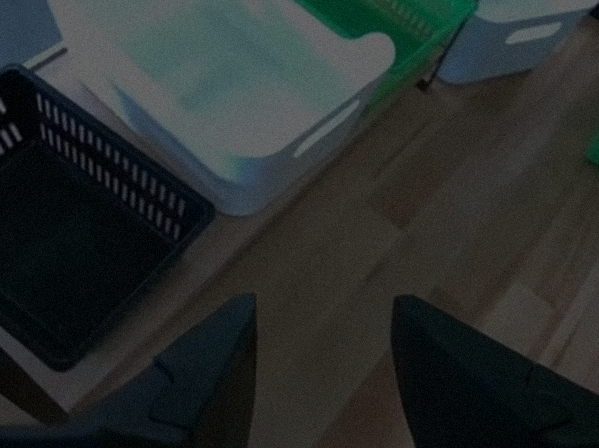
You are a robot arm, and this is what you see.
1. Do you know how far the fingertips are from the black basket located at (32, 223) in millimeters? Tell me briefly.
About 286 millimeters.
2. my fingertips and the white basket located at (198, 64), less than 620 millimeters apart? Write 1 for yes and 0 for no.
1
